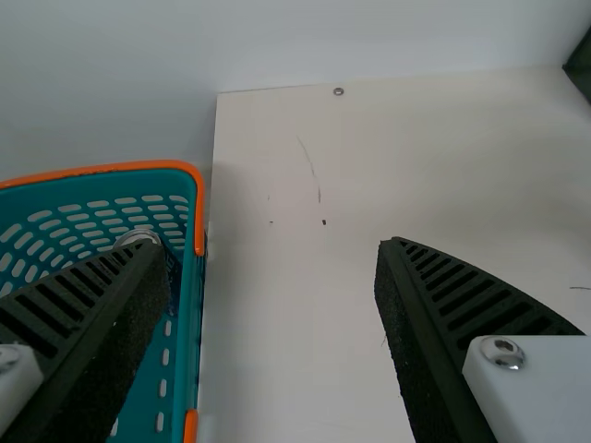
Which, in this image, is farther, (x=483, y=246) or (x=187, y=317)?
(x=483, y=246)

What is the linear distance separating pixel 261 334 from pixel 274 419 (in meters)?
0.072

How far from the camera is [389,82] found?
49.8cm

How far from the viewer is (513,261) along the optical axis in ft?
1.179

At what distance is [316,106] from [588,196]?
13.09 inches

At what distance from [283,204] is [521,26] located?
37.5 cm

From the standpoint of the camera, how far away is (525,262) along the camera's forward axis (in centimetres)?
35.8

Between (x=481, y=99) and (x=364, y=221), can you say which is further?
(x=481, y=99)

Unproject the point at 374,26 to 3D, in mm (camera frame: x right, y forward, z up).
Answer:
(96, 436, 231)

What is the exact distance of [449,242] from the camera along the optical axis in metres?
0.374

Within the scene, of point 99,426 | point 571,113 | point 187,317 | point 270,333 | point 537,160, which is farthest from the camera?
point 571,113

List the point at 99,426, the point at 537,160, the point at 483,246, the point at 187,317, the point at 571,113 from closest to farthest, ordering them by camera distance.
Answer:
the point at 99,426 < the point at 187,317 < the point at 483,246 < the point at 537,160 < the point at 571,113

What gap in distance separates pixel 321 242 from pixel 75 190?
288 mm

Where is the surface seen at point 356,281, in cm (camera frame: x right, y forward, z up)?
(6.1, 35.9, -6.5)

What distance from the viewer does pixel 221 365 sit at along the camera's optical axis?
0.326 m

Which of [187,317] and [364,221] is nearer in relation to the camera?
[187,317]

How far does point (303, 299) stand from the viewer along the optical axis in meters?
0.353

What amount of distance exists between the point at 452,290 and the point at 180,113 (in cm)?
51.4

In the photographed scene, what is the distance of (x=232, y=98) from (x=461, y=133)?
0.305 m

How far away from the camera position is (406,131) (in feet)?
1.485

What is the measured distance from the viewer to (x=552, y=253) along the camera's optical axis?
14.22 inches

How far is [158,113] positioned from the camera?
0.526m

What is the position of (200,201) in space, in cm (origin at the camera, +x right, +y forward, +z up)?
(-9.0, 34.2, 1.3)
